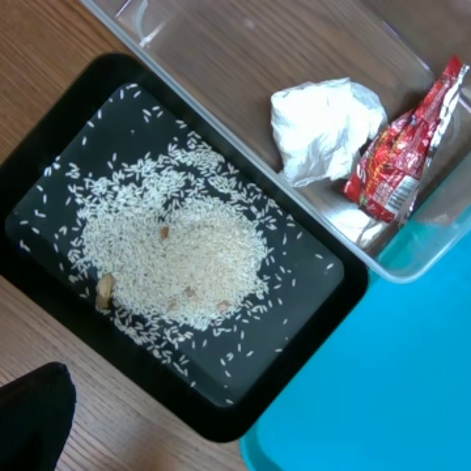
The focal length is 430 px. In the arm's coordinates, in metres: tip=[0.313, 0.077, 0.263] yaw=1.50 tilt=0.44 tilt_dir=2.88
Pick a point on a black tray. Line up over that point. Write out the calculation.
Black tray: at (220, 418)
Spot straight below the gripper: (249, 269)
Error right in the image ~ -0.023 m
Error up in the image ~ -0.126 m
Image right, in the arm's axes = (cos(yaw), sin(yaw)) = (cos(1.50), sin(1.50)) = (0.071, 0.997)
Image up, in the arm's axes = (-sin(yaw), cos(yaw)) = (-0.997, 0.071)
Move = error right * image right + error up * image up = -0.023 * (0.071, 0.997) + (-0.126) * (-0.997, 0.071) = (0.124, -0.032) m
Goal = tip + move = (0.313, 0.077) + (0.124, -0.032) = (0.437, 0.045) m
Length of the move = sqrt(0.124**2 + (-0.032)**2) = 0.128 m
Already lined up (within 0.02 m)? 0.128 >= 0.02, so no
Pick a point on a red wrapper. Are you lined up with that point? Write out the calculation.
Red wrapper: at (383, 183)
Spot straight below the gripper: (249, 269)
Error right in the image ~ 0.105 m
Error up in the image ~ 0.072 m
Image right, in the arm's axes = (cos(yaw), sin(yaw)) = (cos(1.50), sin(1.50)) = (0.071, 0.997)
Image up, in the arm's axes = (-sin(yaw), cos(yaw)) = (-0.997, 0.071)
Move = error right * image right + error up * image up = 0.105 * (0.071, 0.997) + 0.072 * (-0.997, 0.071) = (-0.064, 0.110) m
Goal = tip + move = (0.313, 0.077) + (-0.064, 0.110) = (0.249, 0.187) m
Length of the move = sqrt((-0.064)**2 + 0.110**2) = 0.127 m
Lined up (within 0.02 m)? 0.127 >= 0.02, so no
